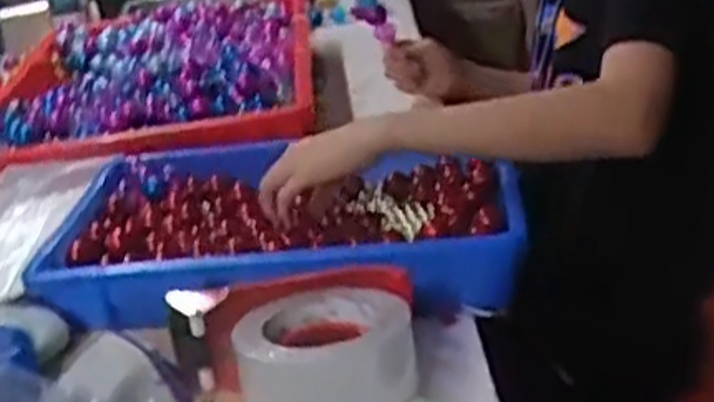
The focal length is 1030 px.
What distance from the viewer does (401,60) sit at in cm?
113.1

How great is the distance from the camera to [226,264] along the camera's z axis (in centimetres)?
72.4

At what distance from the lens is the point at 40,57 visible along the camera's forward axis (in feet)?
4.320

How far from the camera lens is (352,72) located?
117.0 cm

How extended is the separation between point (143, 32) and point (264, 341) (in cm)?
70.9

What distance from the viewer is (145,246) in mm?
829

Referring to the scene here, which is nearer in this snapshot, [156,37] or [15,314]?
[15,314]

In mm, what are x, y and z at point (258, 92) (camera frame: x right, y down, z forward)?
(-98, -108, 1018)

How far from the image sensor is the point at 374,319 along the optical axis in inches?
26.01

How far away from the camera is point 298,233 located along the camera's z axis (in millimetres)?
814

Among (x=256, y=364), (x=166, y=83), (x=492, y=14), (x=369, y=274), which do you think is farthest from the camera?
(x=492, y=14)

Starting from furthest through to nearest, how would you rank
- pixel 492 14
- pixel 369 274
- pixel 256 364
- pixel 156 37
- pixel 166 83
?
pixel 492 14 > pixel 156 37 > pixel 166 83 > pixel 369 274 > pixel 256 364

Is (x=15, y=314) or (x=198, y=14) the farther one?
(x=198, y=14)

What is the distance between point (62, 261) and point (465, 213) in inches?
11.95

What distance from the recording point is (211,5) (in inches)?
52.60

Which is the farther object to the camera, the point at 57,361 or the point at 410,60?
the point at 410,60

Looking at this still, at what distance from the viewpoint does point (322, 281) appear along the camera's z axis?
0.685 metres

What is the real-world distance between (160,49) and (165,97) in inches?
8.65

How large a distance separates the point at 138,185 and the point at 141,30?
41.7cm

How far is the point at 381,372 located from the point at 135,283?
204mm

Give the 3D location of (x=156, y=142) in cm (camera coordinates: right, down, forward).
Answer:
(-18.4, -5.4, 94.1)

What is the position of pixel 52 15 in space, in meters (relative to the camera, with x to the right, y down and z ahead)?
(-0.441, -0.268, 1.470)

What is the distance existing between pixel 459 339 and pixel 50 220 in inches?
15.29
